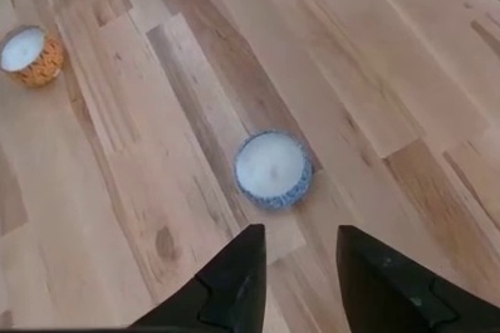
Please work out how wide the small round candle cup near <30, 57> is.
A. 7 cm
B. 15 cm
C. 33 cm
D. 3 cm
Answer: A
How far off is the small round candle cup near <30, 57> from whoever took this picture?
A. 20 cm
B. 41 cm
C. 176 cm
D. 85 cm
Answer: B
